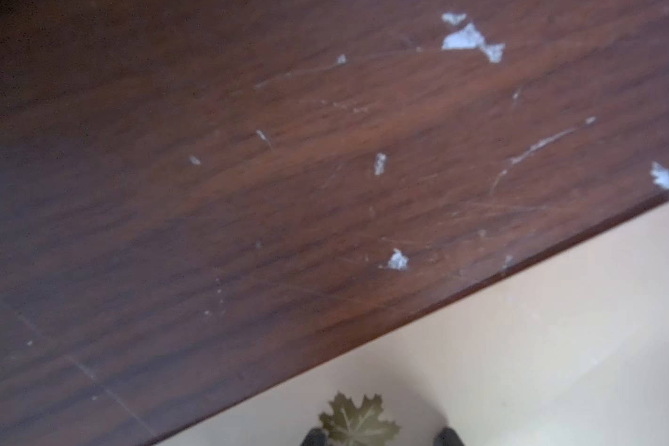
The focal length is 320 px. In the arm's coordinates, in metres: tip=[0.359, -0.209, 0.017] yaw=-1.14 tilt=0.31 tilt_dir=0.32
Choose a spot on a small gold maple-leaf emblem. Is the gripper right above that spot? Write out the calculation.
Small gold maple-leaf emblem: at (359, 433)
Going straight down, the gripper lands at: (376, 418)
Gap right in the picture ≈ -0.005 m
Gap up in the picture ≈ -0.002 m
Picture right, in the arm's axes = (cos(yaw), sin(yaw)) = (cos(-1.14), sin(-1.14)) = (0.418, -0.909)
Picture up, in the arm's axes = (-sin(yaw), cos(yaw)) = (0.909, 0.418)
Move = gap right · picture right + gap up · picture up = -0.005 · (0.418, -0.909) + (-0.002) · (0.909, 0.418) = (-0.004, 0.004) m
New position = tip + move = (0.359, -0.209) + (-0.004, 0.004) = (0.355, -0.205) m
Distance to move = √((-0.004)² + 0.004²) = 0.006 m
Lined up (within 0.02 m)? 0.006 < 0.02, so yes
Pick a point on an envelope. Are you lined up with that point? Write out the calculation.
Envelope: at (569, 367)
Going straight down, the gripper lands at: (376, 418)
Gap right in the picture ≈ 0.056 m
Gap up in the picture ≈ 0.016 m
Picture right, in the arm's axes = (cos(yaw), sin(yaw)) = (cos(-1.14), sin(-1.14)) = (0.418, -0.909)
Picture up, in the arm's axes = (-sin(yaw), cos(yaw)) = (0.909, 0.418)
Move = gap right · picture right + gap up · picture up = 0.056 · (0.418, -0.909) + 0.016 · (0.909, 0.418) = (0.038, -0.044) m
New position = tip + move = (0.359, -0.209) + (0.038, -0.044) = (0.397, -0.253) m
Distance to move = √(0.038² + (-0.044)²) = 0.058 m
Lined up (within 0.02 m)? 0.058 ≥ 0.02, so no
